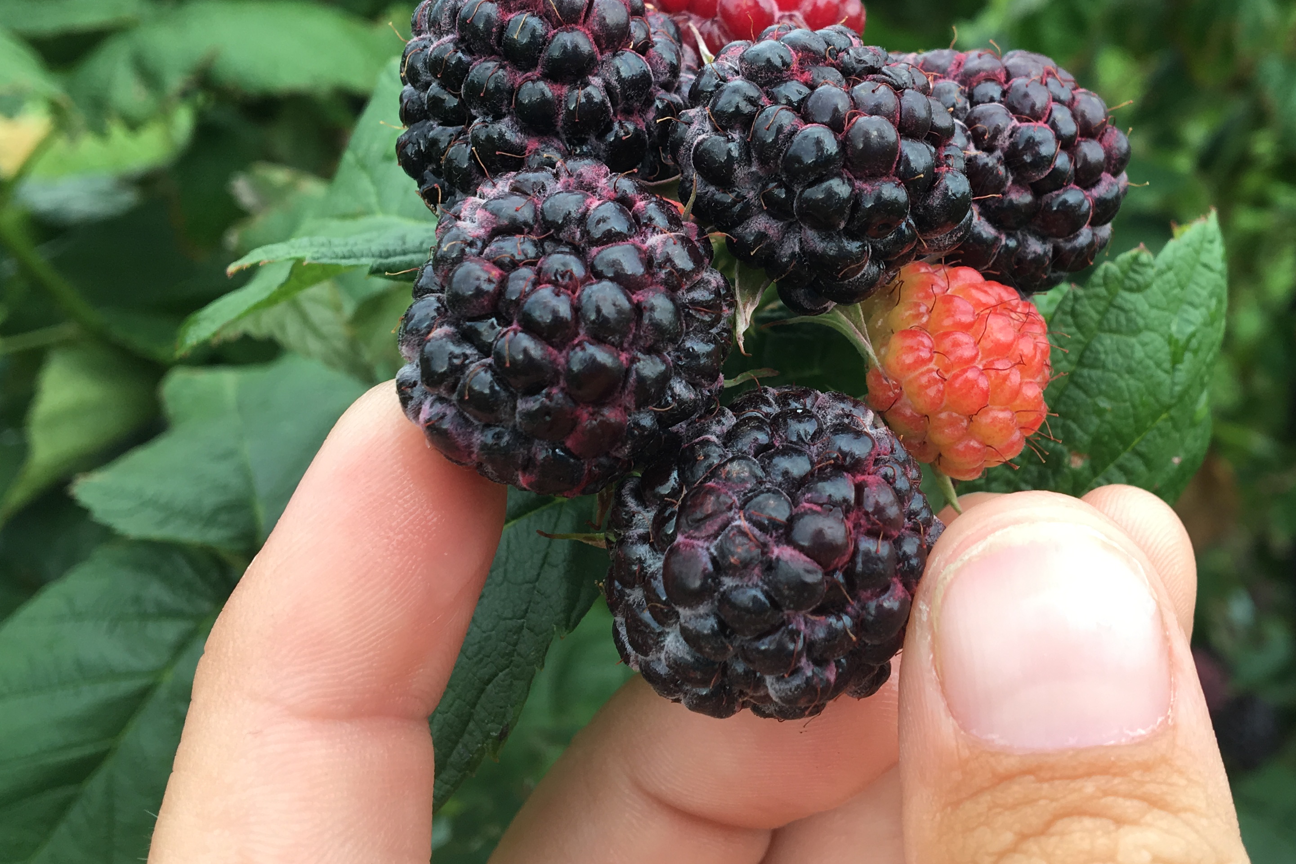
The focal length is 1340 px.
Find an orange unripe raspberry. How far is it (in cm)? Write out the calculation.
Position in the image: (957, 367)
Edges: (917, 262), (993, 465)
Size in pixels = √((993 - 917)² + (465 - 262)²) = 217 px
True size ≈ 1.3 cm
Distance from the camera = focal length · true size / size in pixels = 1340 · 1.3 / 217 = 8.0 cm
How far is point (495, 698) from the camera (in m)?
0.085
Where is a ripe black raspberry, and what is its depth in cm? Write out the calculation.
Position in the image: (770, 556)
Edges: (658, 690), (882, 425)
Size in pixels = √((882 - 658)² + (690 - 425)²) = 347 px
True size ≈ 2.0 cm
Distance from the camera = focal length · true size / size in pixels = 1340 · 2.0 / 347 = 7.7 cm
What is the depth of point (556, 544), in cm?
8.8
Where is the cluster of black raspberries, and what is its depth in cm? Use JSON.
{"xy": [647, 302], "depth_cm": 7.3}
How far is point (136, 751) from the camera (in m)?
0.101
